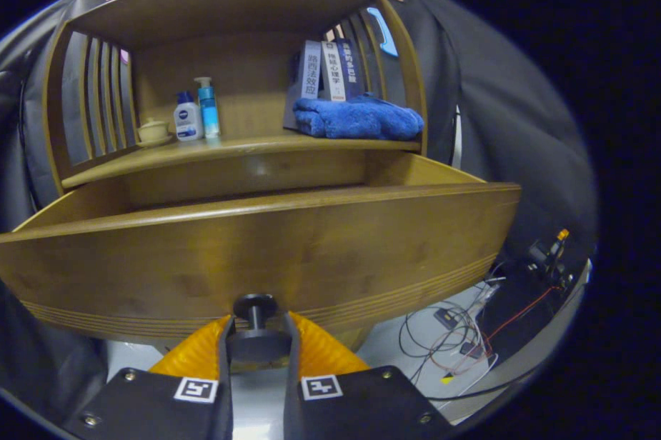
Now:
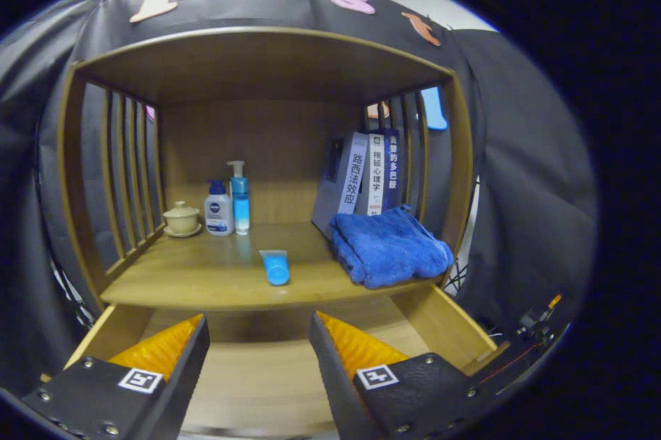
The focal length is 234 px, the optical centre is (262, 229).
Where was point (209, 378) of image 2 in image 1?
hidden
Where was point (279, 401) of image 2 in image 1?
hidden
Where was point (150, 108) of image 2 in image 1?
[124, 52]
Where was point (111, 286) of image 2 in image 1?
[77, 174]
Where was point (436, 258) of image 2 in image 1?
[402, 114]
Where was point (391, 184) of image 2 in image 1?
[351, 79]
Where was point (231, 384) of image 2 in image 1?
hidden
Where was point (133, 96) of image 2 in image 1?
[110, 40]
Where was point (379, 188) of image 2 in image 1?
[339, 81]
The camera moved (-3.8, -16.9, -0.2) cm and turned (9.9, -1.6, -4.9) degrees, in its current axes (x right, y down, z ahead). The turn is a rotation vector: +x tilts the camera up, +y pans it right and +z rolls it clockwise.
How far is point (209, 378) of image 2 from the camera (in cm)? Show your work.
In image 1: hidden, so can't triangulate
Depth by eye ~ 26.4 cm
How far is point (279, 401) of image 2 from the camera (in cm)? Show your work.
In image 1: hidden, so can't triangulate
Depth by eye ~ 22.4 cm
